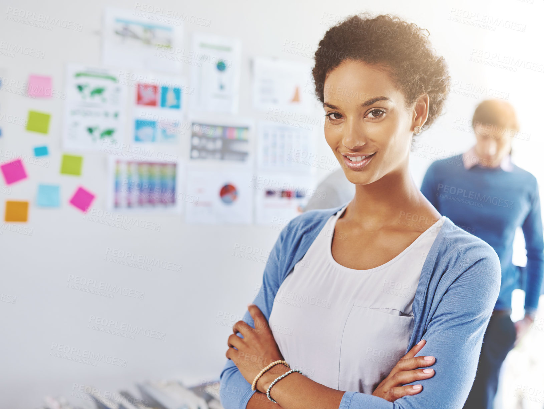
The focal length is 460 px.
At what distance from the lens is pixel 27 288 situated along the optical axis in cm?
198

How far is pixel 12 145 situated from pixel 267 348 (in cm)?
155

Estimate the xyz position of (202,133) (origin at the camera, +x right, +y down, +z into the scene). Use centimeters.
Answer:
(-35, -36, 229)

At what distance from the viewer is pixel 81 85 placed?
6.72 feet

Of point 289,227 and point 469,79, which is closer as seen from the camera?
point 289,227

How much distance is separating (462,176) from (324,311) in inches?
49.8

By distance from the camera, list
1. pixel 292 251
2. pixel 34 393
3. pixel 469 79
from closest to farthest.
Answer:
pixel 292 251 < pixel 34 393 < pixel 469 79

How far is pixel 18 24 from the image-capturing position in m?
1.93

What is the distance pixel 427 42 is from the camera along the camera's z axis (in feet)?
3.54

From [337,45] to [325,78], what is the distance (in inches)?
3.7

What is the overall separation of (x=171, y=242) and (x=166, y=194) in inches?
9.3

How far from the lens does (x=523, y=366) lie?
2.62 meters

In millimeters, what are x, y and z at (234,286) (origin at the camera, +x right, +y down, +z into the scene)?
(-195, 432, 2389)

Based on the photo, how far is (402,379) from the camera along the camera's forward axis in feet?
2.77

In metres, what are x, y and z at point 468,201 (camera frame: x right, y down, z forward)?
(0.83, -0.01, 1.91)

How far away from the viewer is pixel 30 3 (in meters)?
1.95

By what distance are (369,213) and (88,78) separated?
5.06 feet

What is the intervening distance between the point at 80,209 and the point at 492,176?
5.99 feet

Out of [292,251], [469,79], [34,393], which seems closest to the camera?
[292,251]

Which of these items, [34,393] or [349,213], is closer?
[349,213]

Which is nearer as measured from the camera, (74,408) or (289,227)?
(289,227)

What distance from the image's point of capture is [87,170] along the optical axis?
207 cm

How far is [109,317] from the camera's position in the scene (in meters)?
2.12
